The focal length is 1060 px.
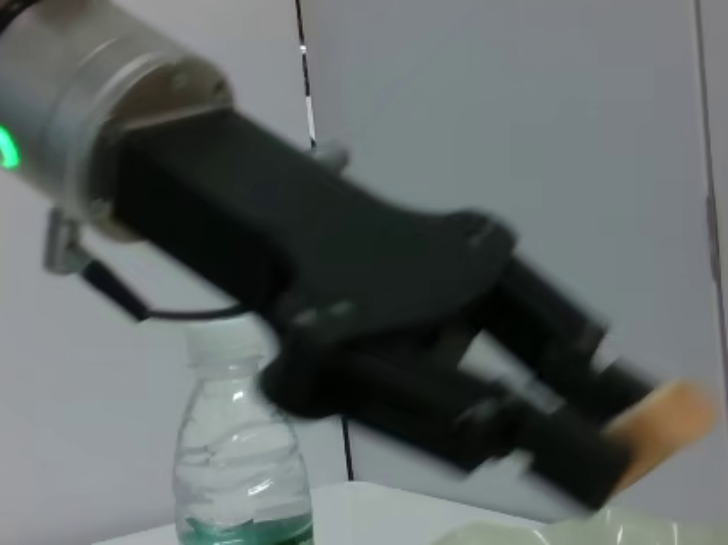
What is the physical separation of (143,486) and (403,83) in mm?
380

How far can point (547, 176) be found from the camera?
709 millimetres

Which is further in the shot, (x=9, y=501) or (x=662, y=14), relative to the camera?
(x=9, y=501)

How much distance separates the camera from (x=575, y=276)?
0.696 metres

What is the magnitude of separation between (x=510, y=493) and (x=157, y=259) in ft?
1.101

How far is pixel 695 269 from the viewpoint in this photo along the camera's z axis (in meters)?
0.616

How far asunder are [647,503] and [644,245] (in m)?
0.164

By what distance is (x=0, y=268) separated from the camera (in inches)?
31.58

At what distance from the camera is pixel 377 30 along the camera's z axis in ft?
2.776

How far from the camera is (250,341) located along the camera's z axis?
1.528 feet

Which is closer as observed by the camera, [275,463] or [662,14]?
[275,463]

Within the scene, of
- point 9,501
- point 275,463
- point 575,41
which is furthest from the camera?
point 9,501

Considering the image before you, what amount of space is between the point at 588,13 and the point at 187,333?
34.7 centimetres

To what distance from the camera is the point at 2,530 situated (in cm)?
80.1

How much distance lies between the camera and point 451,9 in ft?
2.526

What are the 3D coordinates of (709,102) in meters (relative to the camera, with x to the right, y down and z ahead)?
(0.193, -0.094, 0.598)

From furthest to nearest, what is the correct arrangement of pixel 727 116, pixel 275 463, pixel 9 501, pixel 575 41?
pixel 9 501 → pixel 575 41 → pixel 727 116 → pixel 275 463

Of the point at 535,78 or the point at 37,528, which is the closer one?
the point at 535,78

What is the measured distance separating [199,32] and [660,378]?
1.547ft

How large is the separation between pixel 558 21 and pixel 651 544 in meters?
0.342

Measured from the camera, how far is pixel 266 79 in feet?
2.994

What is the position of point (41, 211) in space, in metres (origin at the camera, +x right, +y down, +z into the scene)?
(-0.244, -0.045, 0.818)

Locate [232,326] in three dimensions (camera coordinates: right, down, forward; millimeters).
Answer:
(-57, 23, 461)
